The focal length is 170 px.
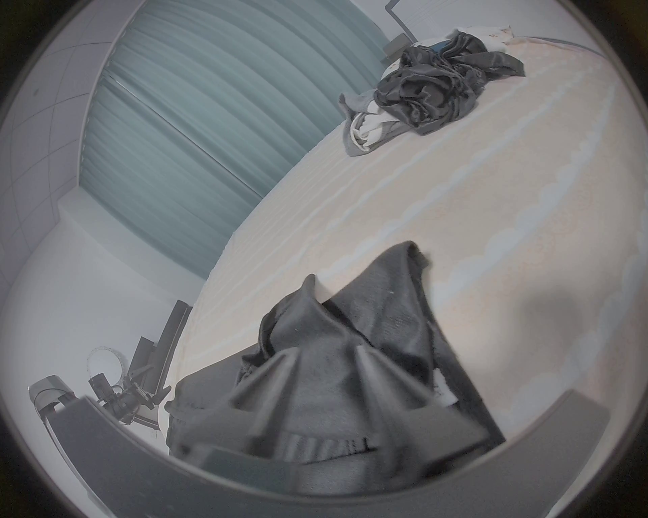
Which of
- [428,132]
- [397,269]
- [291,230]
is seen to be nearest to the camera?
[397,269]

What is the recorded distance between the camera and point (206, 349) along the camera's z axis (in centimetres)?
34.5

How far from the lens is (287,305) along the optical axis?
0.603 feet

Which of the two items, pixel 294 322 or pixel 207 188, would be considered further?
pixel 207 188

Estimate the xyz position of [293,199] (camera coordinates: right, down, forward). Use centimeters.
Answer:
(-8.7, -17.6, 49.2)

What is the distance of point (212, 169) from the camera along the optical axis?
1.314 meters

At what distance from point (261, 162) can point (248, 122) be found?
1.151 feet

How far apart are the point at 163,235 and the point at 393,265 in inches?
99.17

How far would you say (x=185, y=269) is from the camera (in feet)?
6.831

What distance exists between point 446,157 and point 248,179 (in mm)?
1635

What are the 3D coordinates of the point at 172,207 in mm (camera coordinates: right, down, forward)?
(-1616, -560, 1465)

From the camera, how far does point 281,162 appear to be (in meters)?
1.350

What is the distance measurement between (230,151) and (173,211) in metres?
0.953

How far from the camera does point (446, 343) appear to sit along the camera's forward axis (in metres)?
0.075

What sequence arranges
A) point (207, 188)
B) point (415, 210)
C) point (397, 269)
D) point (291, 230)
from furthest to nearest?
point (207, 188), point (291, 230), point (415, 210), point (397, 269)

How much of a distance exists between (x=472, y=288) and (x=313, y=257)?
0.572ft

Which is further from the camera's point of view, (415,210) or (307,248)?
(307,248)

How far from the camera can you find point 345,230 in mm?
206

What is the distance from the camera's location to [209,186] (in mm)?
1413

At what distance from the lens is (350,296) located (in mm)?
137

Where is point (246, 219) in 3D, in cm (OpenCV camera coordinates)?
(-58.3, -31.1, 124.8)

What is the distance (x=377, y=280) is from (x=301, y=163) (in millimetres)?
964

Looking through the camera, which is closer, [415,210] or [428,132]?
[415,210]
